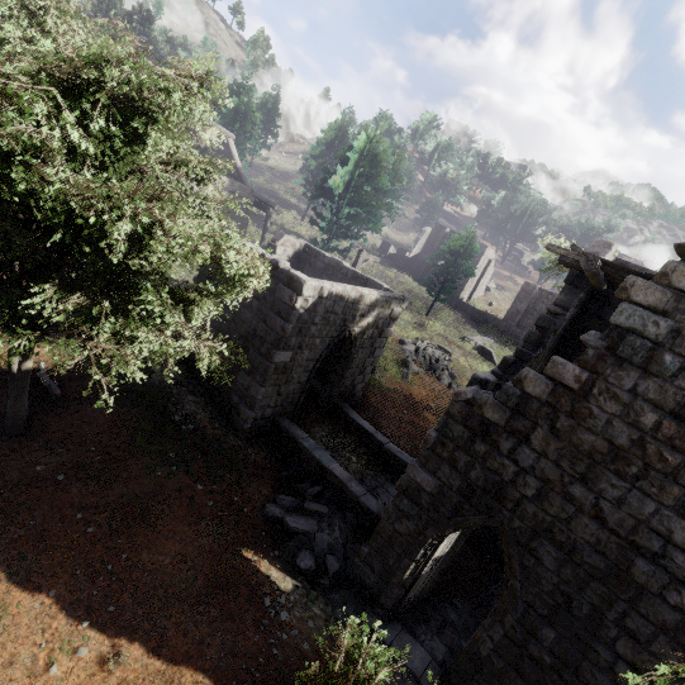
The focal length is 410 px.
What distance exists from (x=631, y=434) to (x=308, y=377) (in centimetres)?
859

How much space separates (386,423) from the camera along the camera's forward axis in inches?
660

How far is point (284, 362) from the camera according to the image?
38.5 feet

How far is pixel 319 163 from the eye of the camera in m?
42.4

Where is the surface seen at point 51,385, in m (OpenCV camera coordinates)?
(-7.27, 1.05, 9.81)

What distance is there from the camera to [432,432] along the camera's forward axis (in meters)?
8.48

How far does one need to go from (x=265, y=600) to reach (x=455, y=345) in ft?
82.8

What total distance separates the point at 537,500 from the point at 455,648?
5142 millimetres

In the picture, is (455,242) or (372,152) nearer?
(372,152)

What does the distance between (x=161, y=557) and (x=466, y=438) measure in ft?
21.3

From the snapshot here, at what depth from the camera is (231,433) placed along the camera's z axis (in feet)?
39.7

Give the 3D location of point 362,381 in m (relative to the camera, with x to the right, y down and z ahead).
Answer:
(0.76, 1.52, 16.03)

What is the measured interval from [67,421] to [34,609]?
4.32 m

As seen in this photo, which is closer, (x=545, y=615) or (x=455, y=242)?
(x=545, y=615)

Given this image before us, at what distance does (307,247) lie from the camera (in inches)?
700

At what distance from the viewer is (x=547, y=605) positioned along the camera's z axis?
7.32 m

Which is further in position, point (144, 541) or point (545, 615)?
point (144, 541)

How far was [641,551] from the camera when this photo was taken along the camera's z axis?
655 cm

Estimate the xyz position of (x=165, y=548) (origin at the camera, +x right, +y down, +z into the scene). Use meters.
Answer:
(-3.61, 4.17, 8.10)

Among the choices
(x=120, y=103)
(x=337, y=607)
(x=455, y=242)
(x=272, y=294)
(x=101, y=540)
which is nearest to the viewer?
(x=120, y=103)

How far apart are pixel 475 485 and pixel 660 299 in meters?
4.43

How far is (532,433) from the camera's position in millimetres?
7434

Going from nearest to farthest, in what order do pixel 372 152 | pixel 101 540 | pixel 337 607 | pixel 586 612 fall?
pixel 586 612
pixel 101 540
pixel 337 607
pixel 372 152
